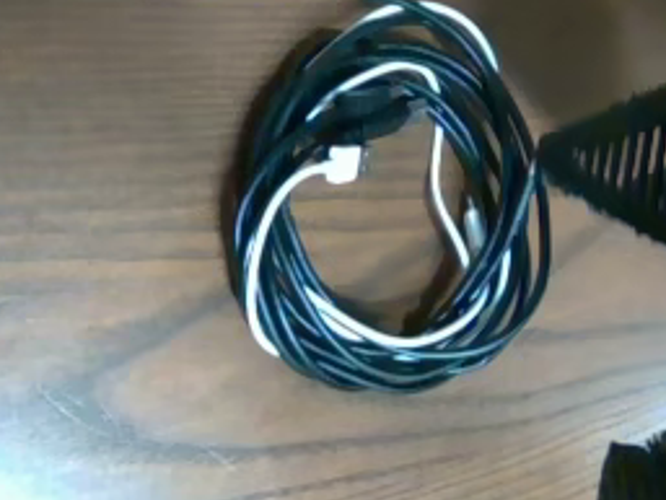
Distance, the spot at 330,229 to the spot at 3,498? Use centimetres. Number only.
Answer:
15.3
Where along the depth axis is the spot at 390,107, counting from the camera? Use centimetres. Number only.
Answer:
33.6
What's the z-distance of the spot at 22,400 from the camera? Use centimetres. Number only.
Answer:
27.4
the depth at the spot at 190,156? Use centimetres. Number only.
Answer:
30.6
Give me the range from the camera to the spot at 491,395. Use centimetres. Number only.
Answer:
38.0
